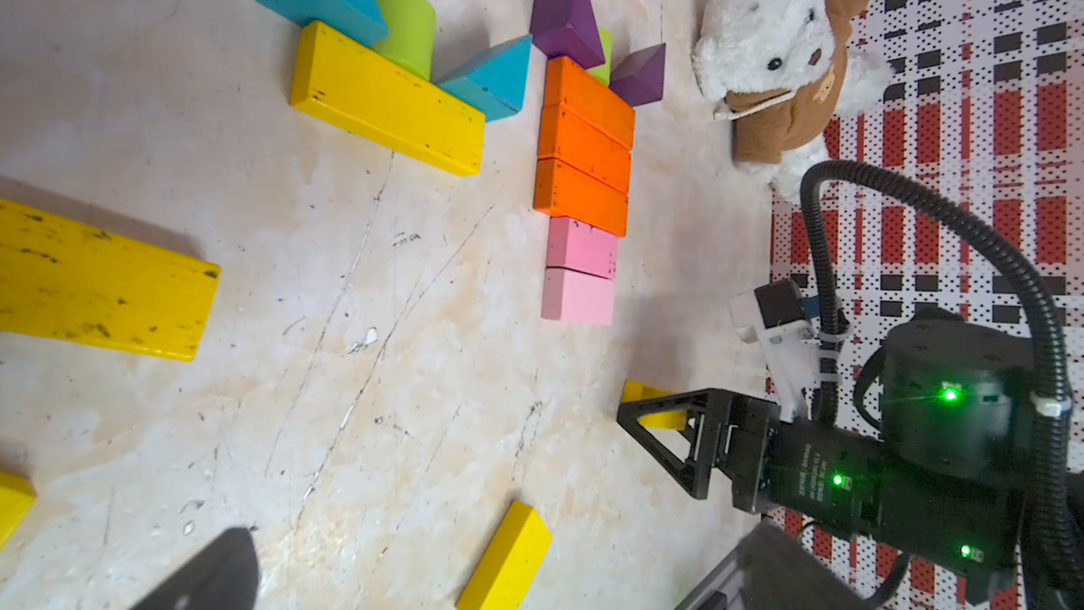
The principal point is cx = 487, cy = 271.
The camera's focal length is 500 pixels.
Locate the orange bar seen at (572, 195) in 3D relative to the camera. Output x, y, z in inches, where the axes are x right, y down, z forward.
[1.8, -1.7, 12.0]

